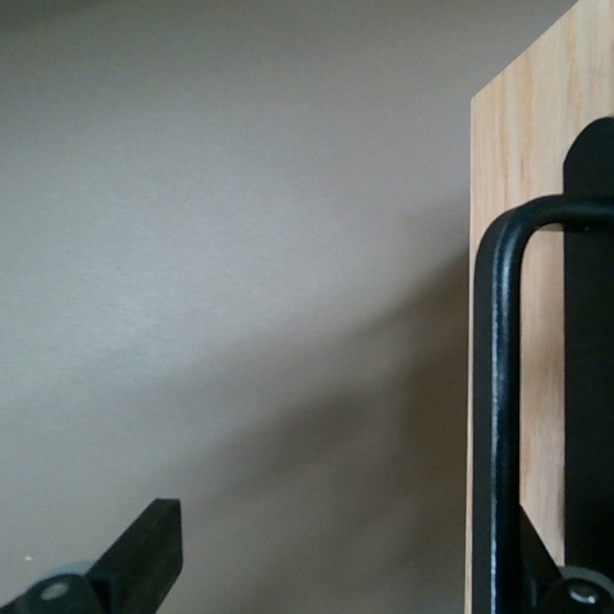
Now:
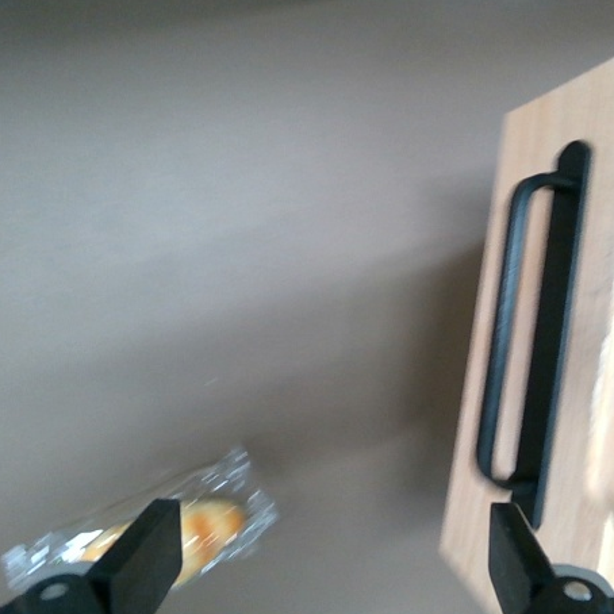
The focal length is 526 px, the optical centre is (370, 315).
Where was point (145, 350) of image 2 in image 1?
out of view
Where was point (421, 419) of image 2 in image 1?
[361, 565]
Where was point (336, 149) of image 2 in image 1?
[170, 212]
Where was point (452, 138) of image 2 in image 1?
[341, 167]
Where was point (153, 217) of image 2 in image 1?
out of view
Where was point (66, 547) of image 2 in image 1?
out of view
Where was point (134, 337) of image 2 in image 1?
out of view
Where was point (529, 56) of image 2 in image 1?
[436, 36]
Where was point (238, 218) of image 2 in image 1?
[38, 333]
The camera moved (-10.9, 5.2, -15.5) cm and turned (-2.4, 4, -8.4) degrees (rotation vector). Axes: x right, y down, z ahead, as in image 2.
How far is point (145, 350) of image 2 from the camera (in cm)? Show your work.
Match in image 1: out of view, so can't triangulate
Depth ≈ 44.9 cm
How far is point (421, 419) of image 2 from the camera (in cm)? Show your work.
Match in image 1: (361, 565)
Lens distortion: small
Without the rotation = (361, 565) rotated by (2.4, -4, 8.4) degrees = (290, 533)
Parallax in x = 290 − 421 = -131 px
Pixels from centre = 290 − 370 = -80 px
Depth = (focal length × move right − pixels from centre × move ahead) / parallax = (526 × (-10.9) − (-80) × (-15.5)) / (-131) = (-5733.4 − 1240) / (-131) = -6973.4 / (-131) = 53.2 cm
